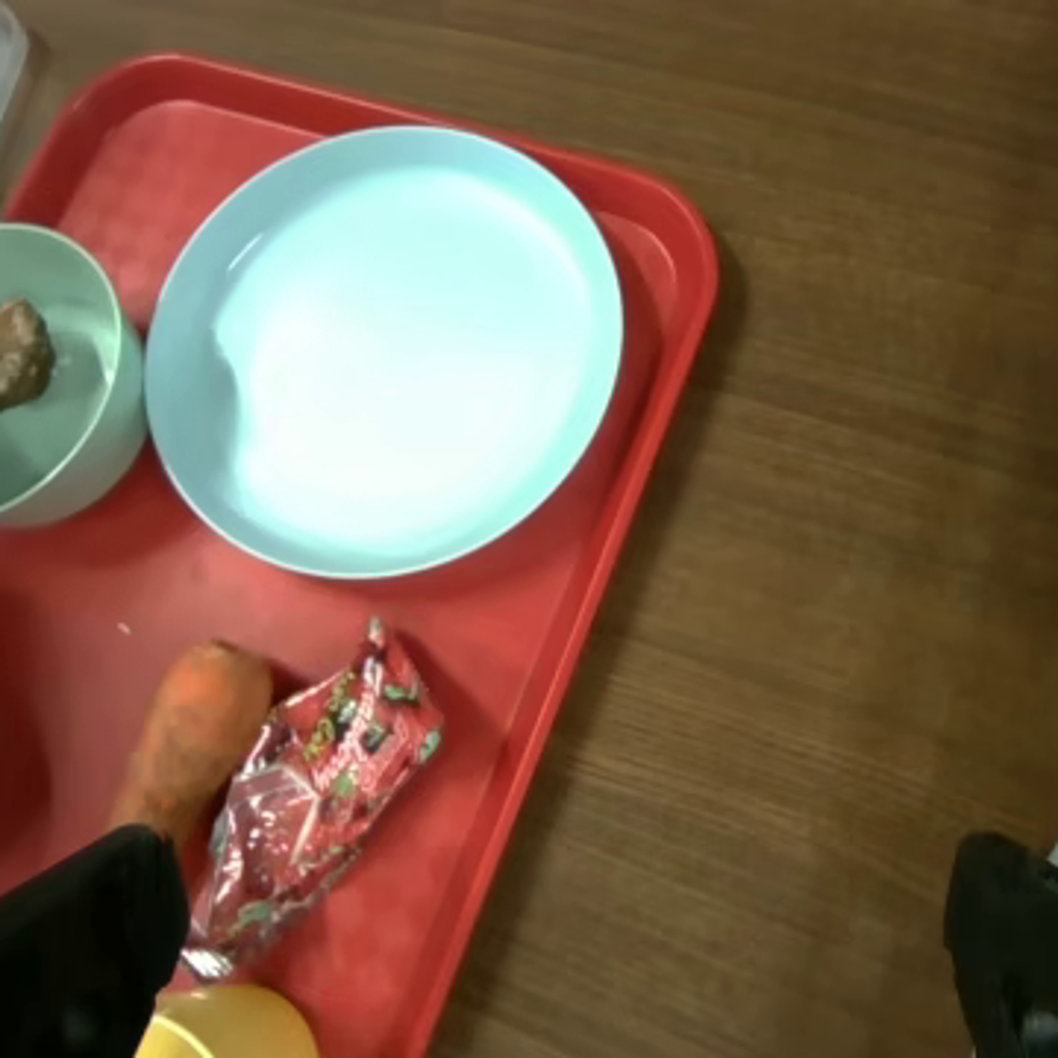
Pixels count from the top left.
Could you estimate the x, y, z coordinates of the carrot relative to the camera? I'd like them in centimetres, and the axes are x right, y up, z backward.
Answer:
(-11.4, -5.9, -31.2)
